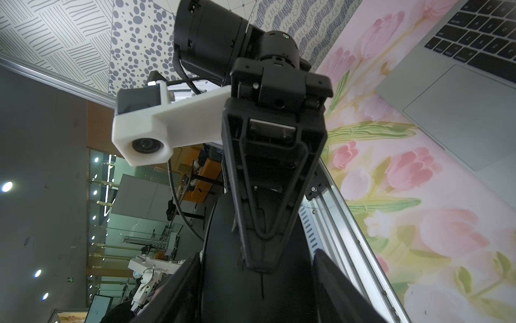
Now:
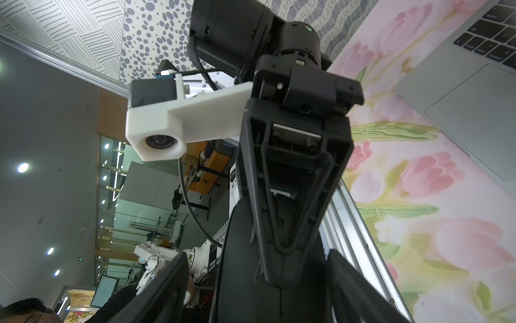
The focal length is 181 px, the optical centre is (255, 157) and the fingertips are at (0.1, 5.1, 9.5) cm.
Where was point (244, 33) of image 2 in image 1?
[224, 44]
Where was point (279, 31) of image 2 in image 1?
[258, 41]
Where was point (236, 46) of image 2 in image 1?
[217, 56]
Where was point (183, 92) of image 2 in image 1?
[168, 98]
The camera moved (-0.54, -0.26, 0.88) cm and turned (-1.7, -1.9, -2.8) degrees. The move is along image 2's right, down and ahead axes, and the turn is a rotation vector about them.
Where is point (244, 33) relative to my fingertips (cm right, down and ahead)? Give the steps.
Same point in image 1: (224, 44)
Lens distortion: small
Corrected for the turn = (224, 44) rotated by (1.7, 1.9, 2.8) degrees = (235, 36)
Parallax in x = 235 - 244 = -9 px, too small to triangulate
Depth by eye ~ 15.7 cm
Right of the camera ~ -0.9 cm
Down from the camera ~ -10.1 cm
Offset = (right, down, depth) - fingertips = (-0.9, -10.1, 15.7) - (0.1, 5.1, 9.5) = (-1.0, -15.2, 6.2) cm
Would closing now pinch that exact spot? no
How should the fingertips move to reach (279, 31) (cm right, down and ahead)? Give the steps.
Same point in image 1: (258, 41)
Lens distortion: small
Corrected for the turn = (258, 41) rotated by (1.7, 1.9, 2.8) degrees = (270, 34)
Parallax in x = 270 - 279 = -9 px, too small to triangulate
Depth by eye ~ 17.6 cm
Right of the camera ~ 2.3 cm
Down from the camera ~ -11.4 cm
Offset = (right, down, depth) - fingertips = (2.3, -11.4, 17.6) - (0.1, 5.1, 9.5) = (2.2, -16.5, 8.1) cm
Would closing now pinch that exact spot? no
